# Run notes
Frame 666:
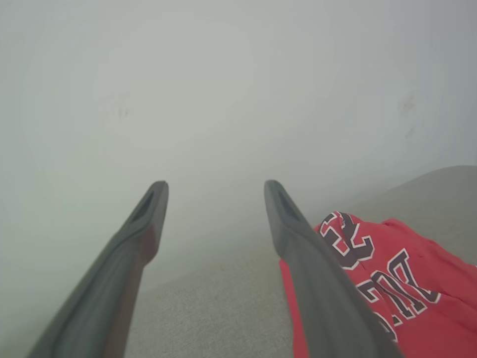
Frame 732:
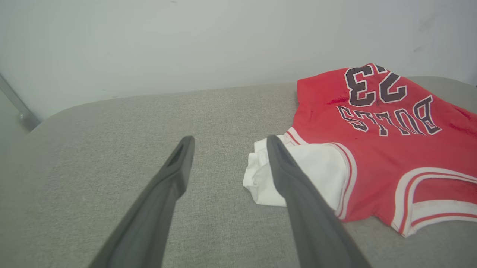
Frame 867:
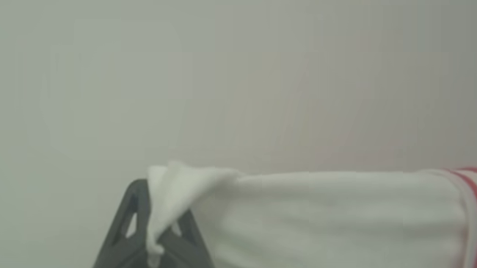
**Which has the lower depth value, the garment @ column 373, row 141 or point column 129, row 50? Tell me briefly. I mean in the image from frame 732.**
Pretty sure it's the garment @ column 373, row 141.

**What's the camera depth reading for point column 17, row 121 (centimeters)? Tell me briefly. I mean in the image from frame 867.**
29.1cm, roughly.

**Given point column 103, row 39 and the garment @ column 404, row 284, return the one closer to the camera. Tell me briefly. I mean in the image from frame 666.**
Should be the garment @ column 404, row 284.

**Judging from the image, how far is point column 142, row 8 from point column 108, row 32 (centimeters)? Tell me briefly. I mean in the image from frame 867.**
Roughly 3.8cm in a straight line.

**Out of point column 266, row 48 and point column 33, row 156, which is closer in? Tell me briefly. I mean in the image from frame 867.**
It looks like point column 33, row 156 is nearer.

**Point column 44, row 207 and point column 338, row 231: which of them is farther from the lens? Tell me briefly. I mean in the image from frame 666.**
I think point column 44, row 207.

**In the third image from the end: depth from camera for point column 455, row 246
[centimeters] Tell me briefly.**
I'd estimate 34.3cm.

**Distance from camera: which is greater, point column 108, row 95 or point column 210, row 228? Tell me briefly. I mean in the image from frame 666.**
It's point column 210, row 228.

